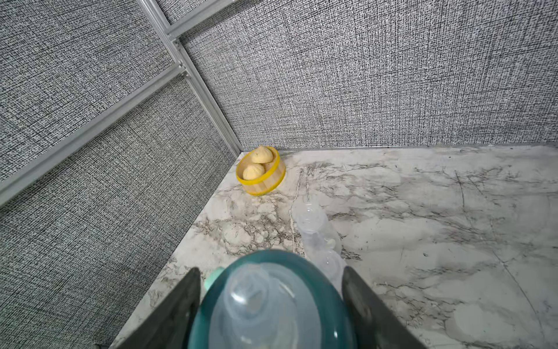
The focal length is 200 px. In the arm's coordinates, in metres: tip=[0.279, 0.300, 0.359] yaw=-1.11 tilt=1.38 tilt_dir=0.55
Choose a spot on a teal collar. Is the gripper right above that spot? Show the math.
Teal collar: pixel (212, 317)
Where the gripper would land: (273, 280)
Gap right in the image ≈ -0.017 m
Gap up in the image ≈ -0.017 m
Image right, in the arm's axes = (cos(yaw), sin(yaw)) = (cos(-1.11), sin(-1.11)) = (0.445, -0.896)
Image up, in the arm's axes = (-sin(yaw), cos(yaw)) = (0.896, 0.445)
Move = gap right × image right + gap up × image up = -0.017 × (0.445, -0.896) + (-0.017) × (0.896, 0.445) = (-0.023, 0.008) m
New position = tip + move = (0.279, 0.300) + (-0.023, 0.008) = (0.256, 0.308) m
Distance to move = √((-0.023)² + 0.008²) = 0.024 m
Lined up (within 0.02 m)? 0.024 ≥ 0.02, so no
